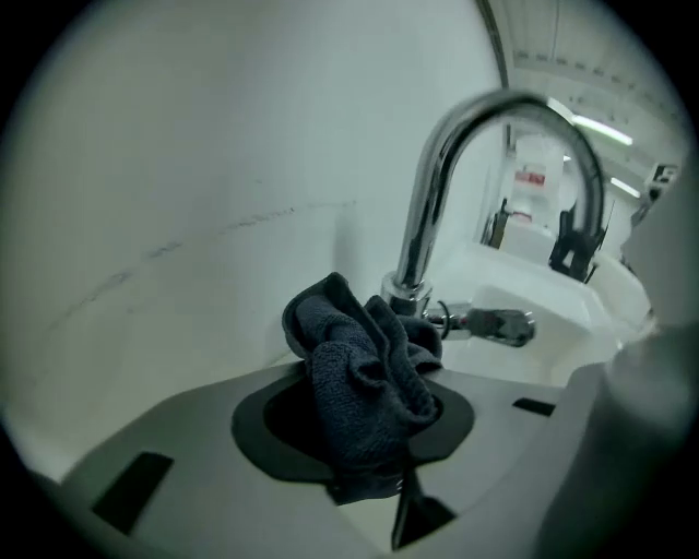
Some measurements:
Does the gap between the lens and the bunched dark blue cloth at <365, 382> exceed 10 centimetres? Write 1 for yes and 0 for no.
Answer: 0
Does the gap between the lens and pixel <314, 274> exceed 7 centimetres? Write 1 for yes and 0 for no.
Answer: 1
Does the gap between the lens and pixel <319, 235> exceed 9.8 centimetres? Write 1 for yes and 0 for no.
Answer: 1
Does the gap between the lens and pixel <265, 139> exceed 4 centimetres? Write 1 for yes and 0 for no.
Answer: 1
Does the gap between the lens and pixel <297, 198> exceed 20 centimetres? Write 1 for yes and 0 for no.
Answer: 0
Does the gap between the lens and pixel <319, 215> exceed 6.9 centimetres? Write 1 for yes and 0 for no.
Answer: 1
